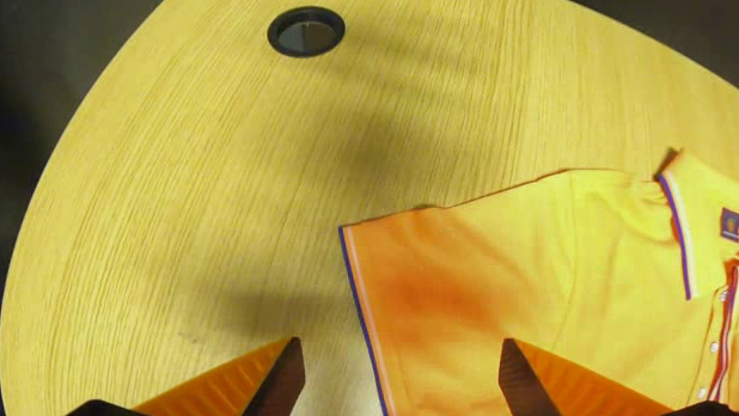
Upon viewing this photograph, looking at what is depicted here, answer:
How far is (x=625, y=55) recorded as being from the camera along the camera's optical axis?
0.270 meters

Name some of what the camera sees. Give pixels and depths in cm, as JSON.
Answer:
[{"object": "shirt", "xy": [572, 274], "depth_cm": 21.1}]

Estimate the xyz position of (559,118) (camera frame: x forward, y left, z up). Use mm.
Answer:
(246, -137, 73)

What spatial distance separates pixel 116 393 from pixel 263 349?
0.479 ft

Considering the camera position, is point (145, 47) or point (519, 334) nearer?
point (519, 334)

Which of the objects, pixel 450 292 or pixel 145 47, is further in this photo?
pixel 145 47

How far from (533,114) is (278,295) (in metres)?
0.217

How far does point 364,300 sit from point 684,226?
23.9 cm

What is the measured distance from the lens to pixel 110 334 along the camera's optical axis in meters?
0.189

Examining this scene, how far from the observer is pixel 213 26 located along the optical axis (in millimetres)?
260

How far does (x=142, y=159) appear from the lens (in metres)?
0.224

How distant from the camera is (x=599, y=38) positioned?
0.897ft

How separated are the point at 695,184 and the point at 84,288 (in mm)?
458

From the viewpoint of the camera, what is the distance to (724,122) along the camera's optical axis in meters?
0.253

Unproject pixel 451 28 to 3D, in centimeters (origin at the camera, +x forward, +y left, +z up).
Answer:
(26.8, -6.3, 16.2)

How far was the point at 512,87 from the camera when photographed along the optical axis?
9.94 inches

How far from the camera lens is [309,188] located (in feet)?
0.739
